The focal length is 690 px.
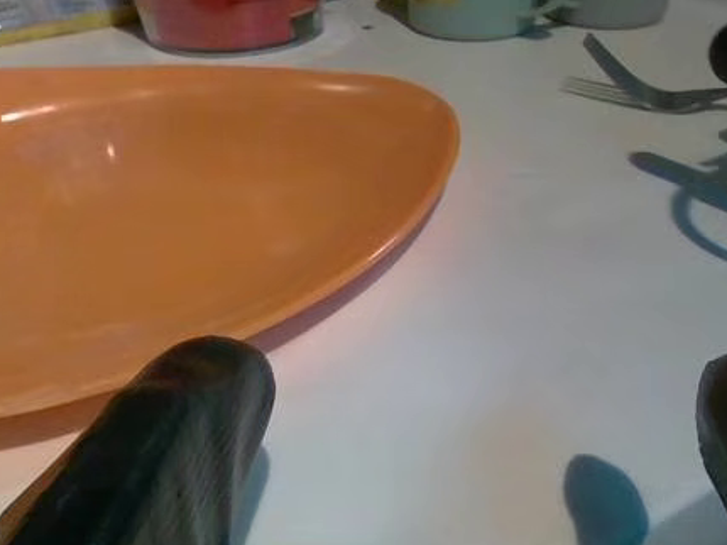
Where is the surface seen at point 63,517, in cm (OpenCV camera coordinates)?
(-2.6, 2.2, 6.1)

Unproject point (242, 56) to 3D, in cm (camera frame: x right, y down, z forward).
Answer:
(-6.8, -12.2, 40.4)

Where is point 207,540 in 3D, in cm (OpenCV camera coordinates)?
(-1.8, 3.1, 7.9)

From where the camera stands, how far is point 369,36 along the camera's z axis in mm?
426

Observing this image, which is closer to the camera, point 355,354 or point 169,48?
point 355,354

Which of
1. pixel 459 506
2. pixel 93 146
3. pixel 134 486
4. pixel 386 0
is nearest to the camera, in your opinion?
pixel 134 486

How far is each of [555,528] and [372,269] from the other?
0.323 ft

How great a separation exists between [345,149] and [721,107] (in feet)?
0.589

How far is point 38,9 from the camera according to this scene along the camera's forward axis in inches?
17.21

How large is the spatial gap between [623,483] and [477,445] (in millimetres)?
32

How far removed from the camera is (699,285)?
194 mm

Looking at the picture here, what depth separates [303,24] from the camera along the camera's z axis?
1.356 feet

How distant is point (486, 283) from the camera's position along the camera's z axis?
201 millimetres

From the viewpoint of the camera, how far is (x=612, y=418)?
6.00 inches

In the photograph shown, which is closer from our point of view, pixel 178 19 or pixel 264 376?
pixel 264 376

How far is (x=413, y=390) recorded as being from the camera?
16.5cm

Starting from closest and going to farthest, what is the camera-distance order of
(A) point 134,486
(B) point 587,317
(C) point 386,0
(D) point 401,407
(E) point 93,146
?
(A) point 134,486
(D) point 401,407
(B) point 587,317
(E) point 93,146
(C) point 386,0

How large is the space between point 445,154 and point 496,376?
0.327ft

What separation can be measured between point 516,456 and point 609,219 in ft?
0.373

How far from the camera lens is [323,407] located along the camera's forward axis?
0.162 m

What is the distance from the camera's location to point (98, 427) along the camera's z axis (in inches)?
2.89

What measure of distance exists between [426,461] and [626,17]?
1.190ft

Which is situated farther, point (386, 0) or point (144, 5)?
point (386, 0)
